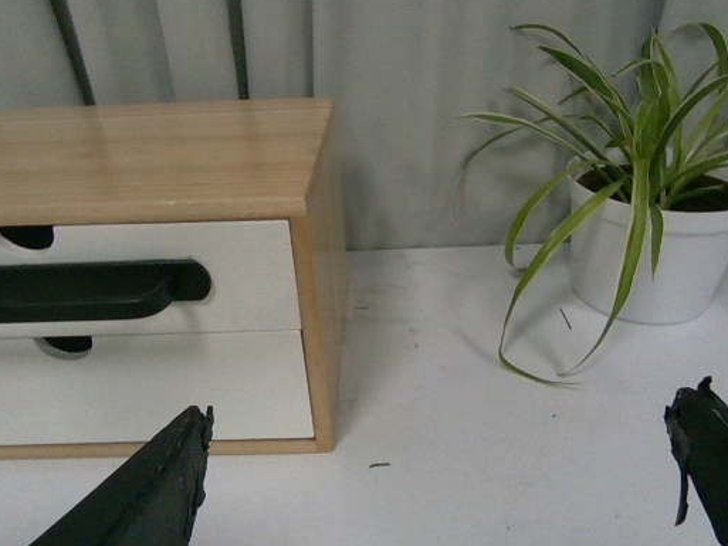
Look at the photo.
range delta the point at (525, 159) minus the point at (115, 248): 0.31 m
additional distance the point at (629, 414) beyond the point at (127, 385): 0.06 m
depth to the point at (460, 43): 0.59 m
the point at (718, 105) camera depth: 0.54 m
